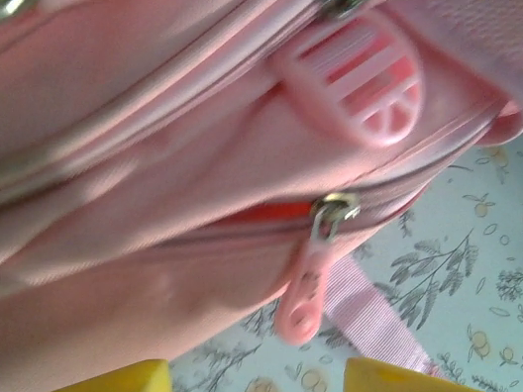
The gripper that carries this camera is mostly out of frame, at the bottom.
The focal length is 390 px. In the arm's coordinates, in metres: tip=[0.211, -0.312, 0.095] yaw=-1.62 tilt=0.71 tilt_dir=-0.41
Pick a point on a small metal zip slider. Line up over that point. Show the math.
Small metal zip slider: pixel (299, 314)
Going straight down, the gripper lands at: (205, 349)
Offset right in the picture ≈ 0.015 m
Offset up in the picture ≈ 0.015 m
Picture right, in the arm's axes = (cos(yaw), sin(yaw)) = (cos(-1.62), sin(-1.62)) = (-0.049, -0.999)
Picture up, in the arm's axes = (-sin(yaw), cos(yaw)) = (0.999, -0.049)
Move = offset right × picture right + offset up × picture up = 0.015 × (-0.049, -0.999) + 0.015 × (0.999, -0.049) = (0.014, -0.016) m
Target = tip + move = (0.211, -0.312) + (0.014, -0.016) = (0.225, -0.328) m
Distance to move = √(0.014² + (-0.016)²) = 0.021 m
Lined up to begin with (within 0.02 m)? 0.021 ≥ 0.02, so no
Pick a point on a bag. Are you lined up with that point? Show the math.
Bag: pixel (154, 167)
Going straight down, the gripper lands at: (205, 349)
Offset right in the picture ≈ -0.026 m
Offset up in the picture ≈ 0.050 m
Picture right, in the arm's axes = (cos(yaw), sin(yaw)) = (cos(-1.62), sin(-1.62)) = (-0.049, -0.999)
Picture up, in the arm's axes = (-sin(yaw), cos(yaw)) = (0.999, -0.049)
Move = offset right × picture right + offset up × picture up = -0.026 × (-0.049, -0.999) + 0.050 × (0.999, -0.049) = (0.051, 0.024) m
Target = tip + move = (0.211, -0.312) + (0.051, 0.024) = (0.262, -0.288) m
Distance to move = √(0.051² + 0.024²) = 0.056 m
Lined up (within 0.02 m)? 0.056 ≥ 0.02, so no
